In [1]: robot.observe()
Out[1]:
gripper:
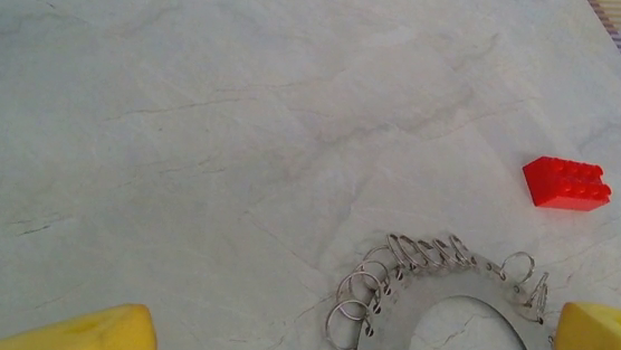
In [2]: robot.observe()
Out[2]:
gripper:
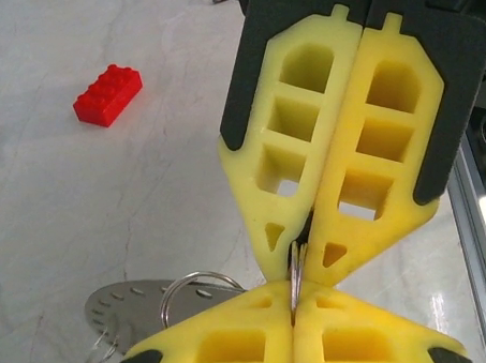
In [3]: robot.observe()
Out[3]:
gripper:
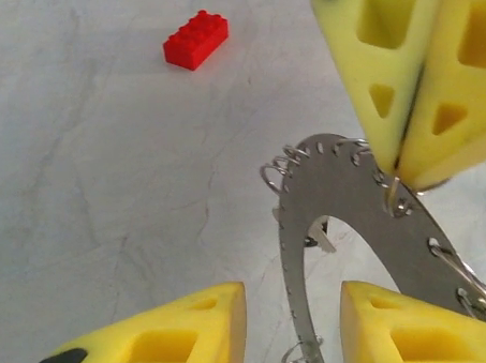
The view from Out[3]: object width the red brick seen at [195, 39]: 38 mm
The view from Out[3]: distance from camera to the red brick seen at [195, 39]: 381 mm
